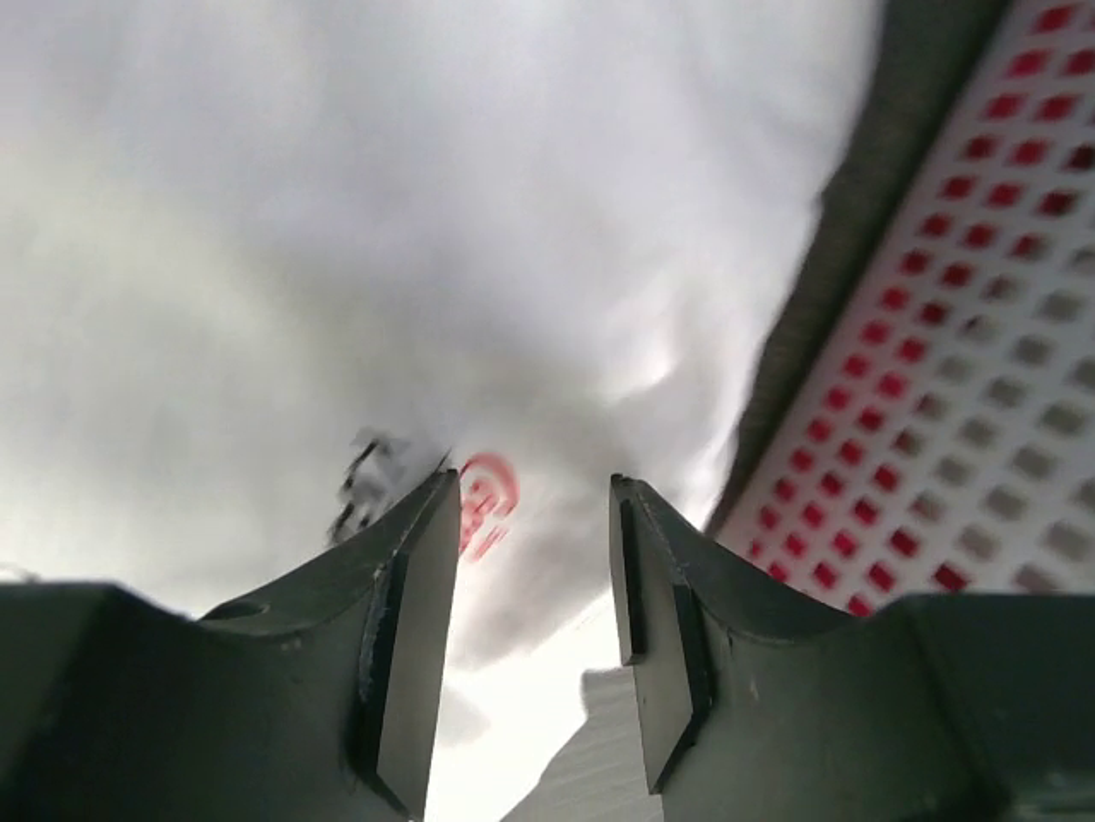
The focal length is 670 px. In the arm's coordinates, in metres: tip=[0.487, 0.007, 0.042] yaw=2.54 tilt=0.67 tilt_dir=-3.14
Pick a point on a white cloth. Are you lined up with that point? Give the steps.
White cloth: at (503, 230)
Spot straight below the gripper: (497, 453)
Error right in the picture ≈ 0.003 m
Error up in the picture ≈ 0.053 m
Picture right, in the arm's axes = (cos(yaw), sin(yaw)) = (cos(2.54), sin(2.54)) = (-0.824, 0.566)
Picture up, in the arm's axes = (-sin(yaw), cos(yaw)) = (-0.566, -0.824)
Move = error right × picture right + error up × picture up = 0.003 × (-0.824, 0.566) + 0.053 × (-0.566, -0.824) = (-0.032, -0.042) m
Target = tip + move = (0.487, 0.007) + (-0.032, -0.042) = (0.455, -0.035) m
Length of the move = √((-0.032)² + (-0.042)²) = 0.053 m
Lined up (within 0.02 m)? 0.053 ≥ 0.02, so no
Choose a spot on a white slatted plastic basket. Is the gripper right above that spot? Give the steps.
White slatted plastic basket: at (929, 463)
Spot straight below the gripper: (497, 453)
Error right in the picture ≈ 0.090 m
Error up in the picture ≈ -0.004 m
Picture right, in the arm's axes = (cos(yaw), sin(yaw)) = (cos(2.54), sin(2.54)) = (-0.824, 0.566)
Picture up, in the arm's axes = (-sin(yaw), cos(yaw)) = (-0.566, -0.824)
Move = error right × picture right + error up × picture up = 0.090 × (-0.824, 0.566) + (-0.004) × (-0.566, -0.824) = (-0.072, 0.054) m
Target = tip + move = (0.487, 0.007) + (-0.072, 0.054) = (0.415, 0.061) m
Length of the move = √((-0.072)² + 0.054²) = 0.090 m
Lined up (within 0.02 m)? 0.090 ≥ 0.02, so no
